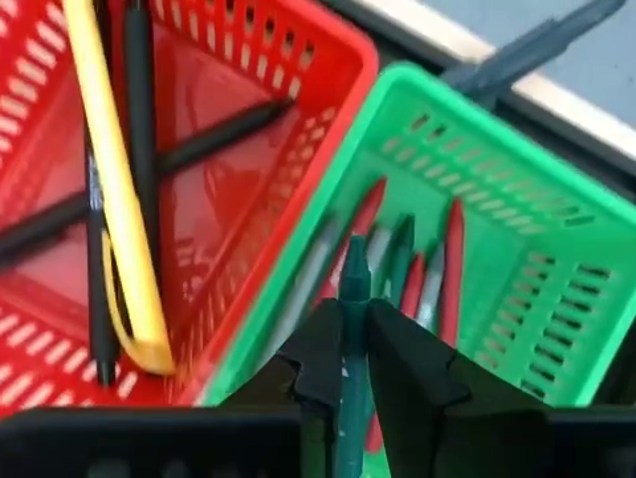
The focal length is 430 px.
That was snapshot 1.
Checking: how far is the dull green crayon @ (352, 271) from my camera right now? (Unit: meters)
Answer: 0.102 meters
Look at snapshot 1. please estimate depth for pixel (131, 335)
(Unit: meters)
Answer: 0.153 meters
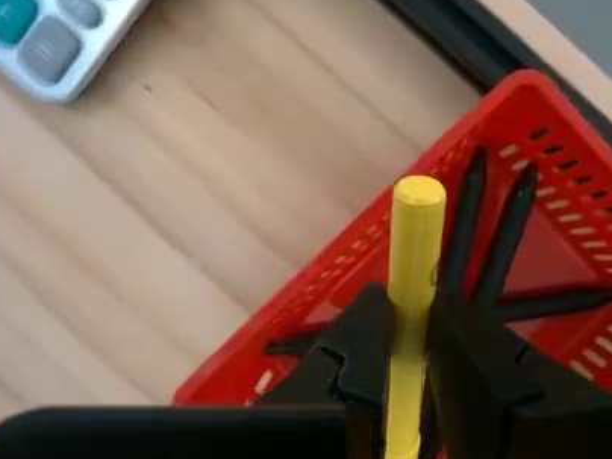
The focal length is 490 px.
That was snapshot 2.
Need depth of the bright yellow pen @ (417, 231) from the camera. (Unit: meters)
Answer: 0.083 meters
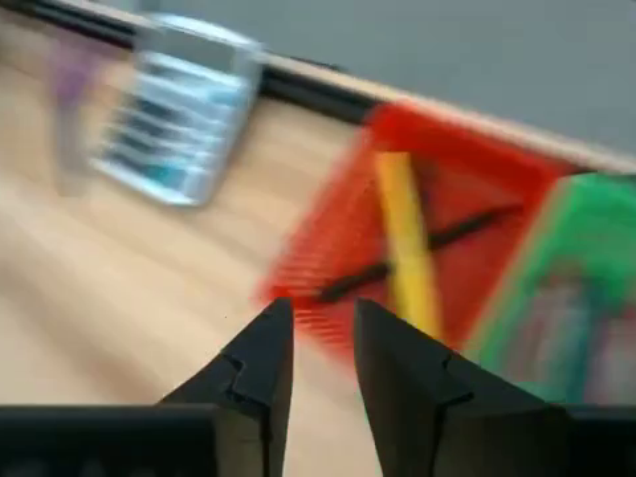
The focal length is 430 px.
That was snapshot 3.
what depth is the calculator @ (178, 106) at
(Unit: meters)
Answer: 0.361 meters
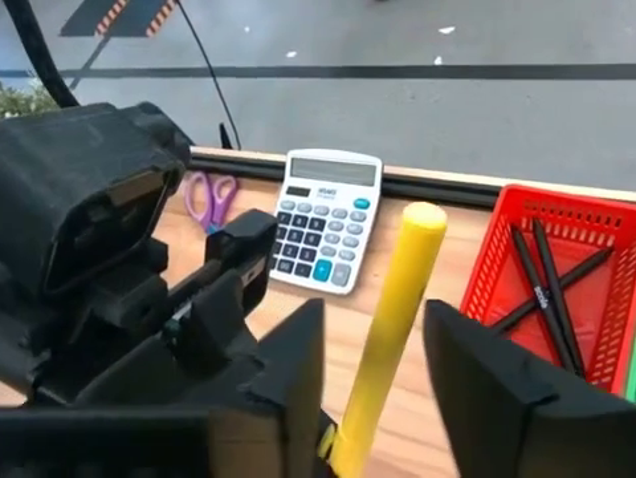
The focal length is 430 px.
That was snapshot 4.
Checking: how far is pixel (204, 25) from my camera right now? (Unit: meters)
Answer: 2.443 meters
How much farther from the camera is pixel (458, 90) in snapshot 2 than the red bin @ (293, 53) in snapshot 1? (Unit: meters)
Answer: 0.052 meters
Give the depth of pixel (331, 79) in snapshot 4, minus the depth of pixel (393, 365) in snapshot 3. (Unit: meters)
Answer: 1.776 meters
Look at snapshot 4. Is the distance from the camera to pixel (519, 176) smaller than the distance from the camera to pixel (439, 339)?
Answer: no
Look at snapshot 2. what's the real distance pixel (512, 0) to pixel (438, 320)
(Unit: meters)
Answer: 0.156 meters
